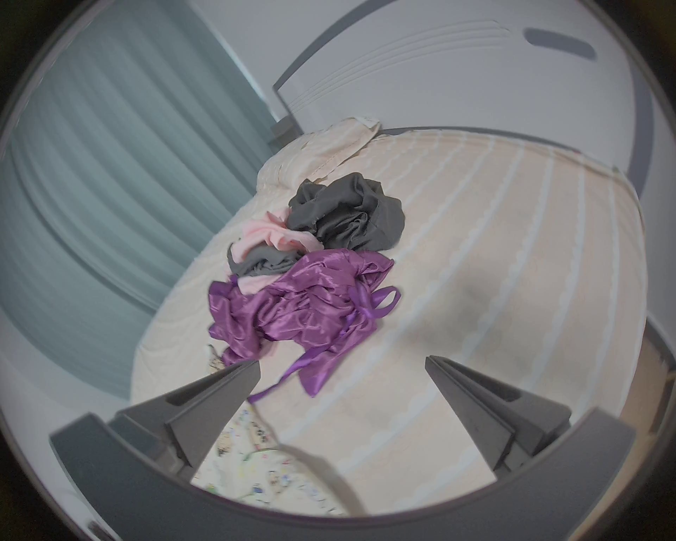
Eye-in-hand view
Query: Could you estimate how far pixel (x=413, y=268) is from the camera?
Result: about 10.1 inches
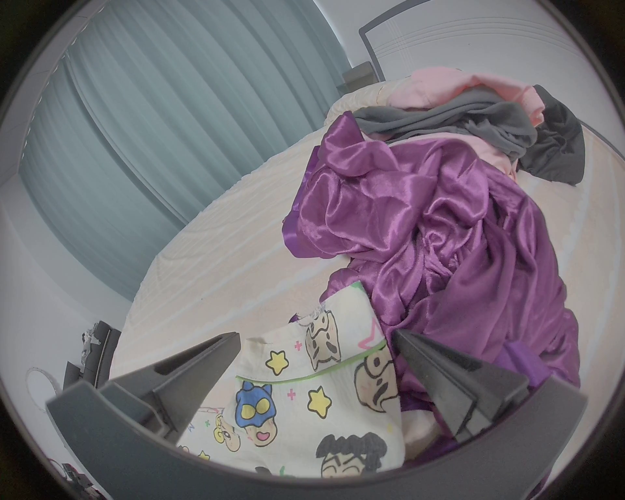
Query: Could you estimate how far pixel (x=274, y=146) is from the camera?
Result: about 42.2 inches
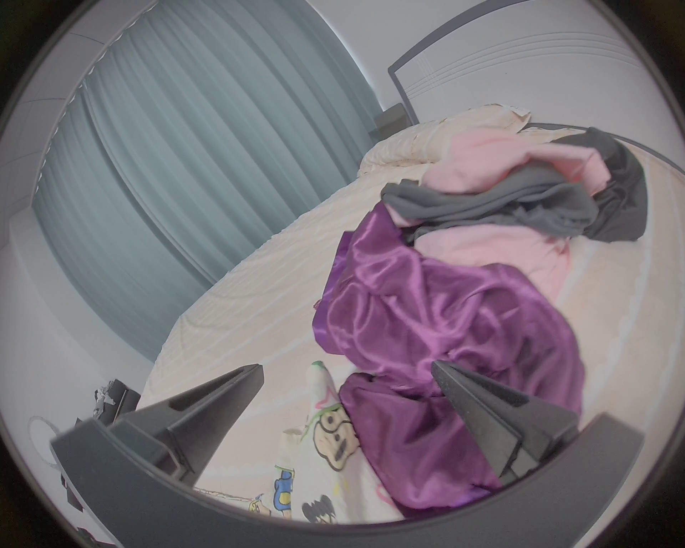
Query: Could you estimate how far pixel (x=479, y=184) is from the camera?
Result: about 4.3 inches
